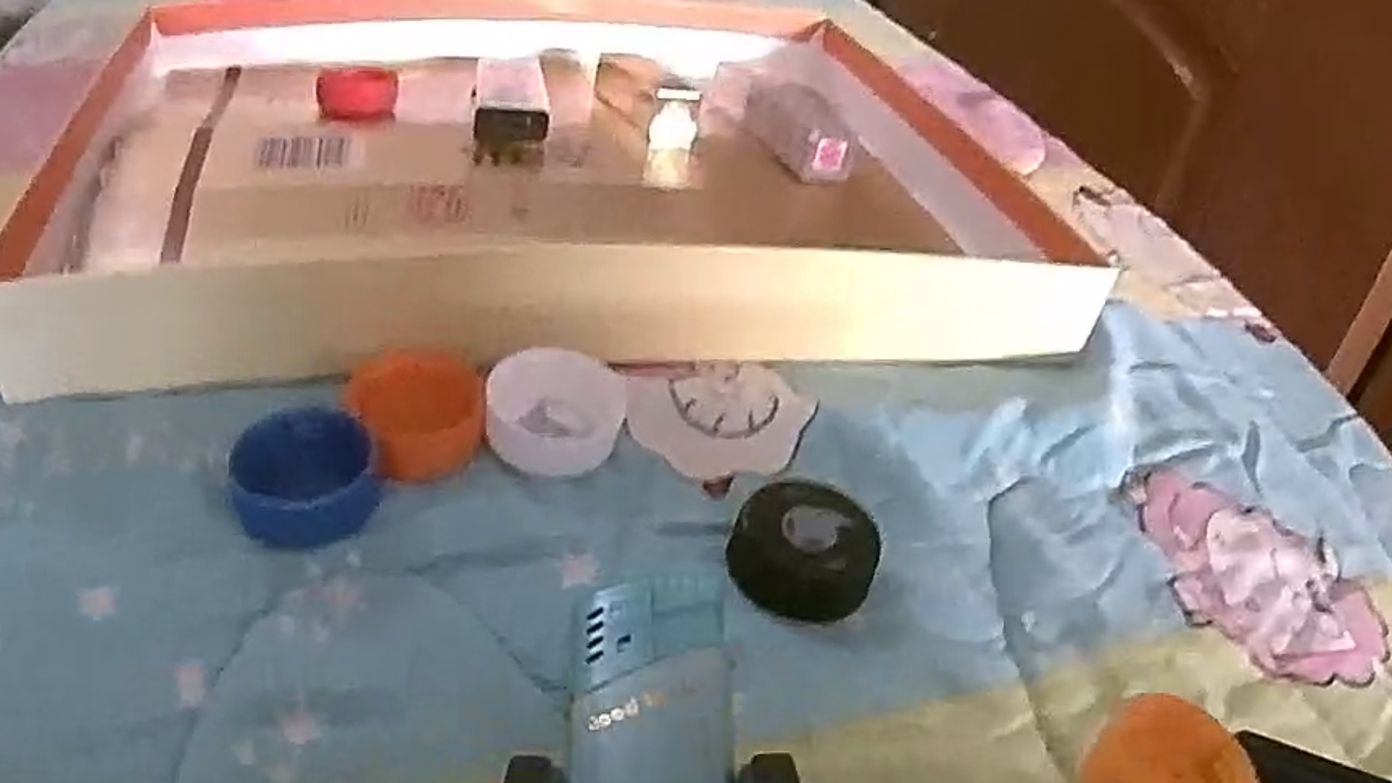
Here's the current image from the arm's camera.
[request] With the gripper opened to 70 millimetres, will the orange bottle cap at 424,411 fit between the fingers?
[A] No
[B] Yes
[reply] [B]
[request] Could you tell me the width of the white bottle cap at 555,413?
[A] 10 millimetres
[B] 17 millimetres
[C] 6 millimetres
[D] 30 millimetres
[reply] [D]
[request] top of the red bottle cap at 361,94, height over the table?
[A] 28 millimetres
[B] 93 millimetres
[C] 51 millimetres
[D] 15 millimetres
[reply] [D]
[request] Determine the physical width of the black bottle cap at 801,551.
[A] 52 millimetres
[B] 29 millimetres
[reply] [B]
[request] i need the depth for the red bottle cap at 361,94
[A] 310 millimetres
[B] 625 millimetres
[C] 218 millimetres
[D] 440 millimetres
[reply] [A]
